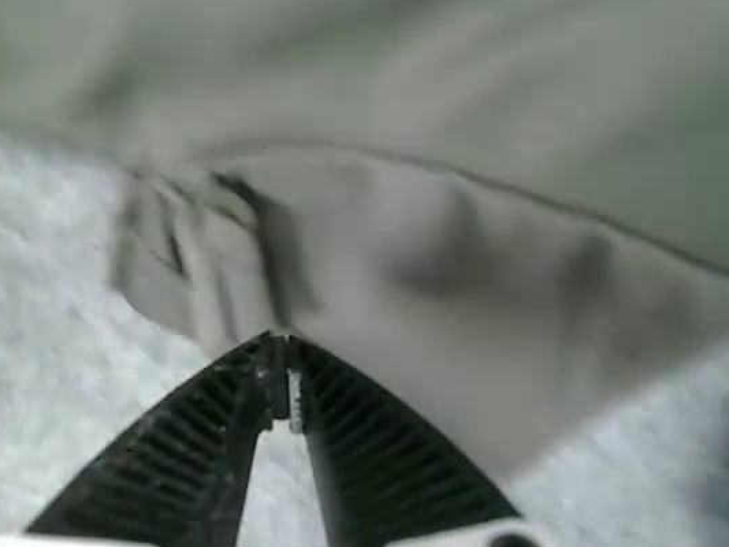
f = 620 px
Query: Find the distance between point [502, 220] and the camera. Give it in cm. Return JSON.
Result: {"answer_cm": 14.6}
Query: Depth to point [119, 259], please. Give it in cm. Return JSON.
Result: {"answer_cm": 15.5}
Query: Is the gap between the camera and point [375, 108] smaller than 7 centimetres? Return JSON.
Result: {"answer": false}
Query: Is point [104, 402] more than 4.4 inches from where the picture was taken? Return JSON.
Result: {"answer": true}
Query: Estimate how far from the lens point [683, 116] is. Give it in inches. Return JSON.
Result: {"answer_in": 5.2}
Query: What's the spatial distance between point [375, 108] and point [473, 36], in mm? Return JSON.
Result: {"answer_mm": 24}
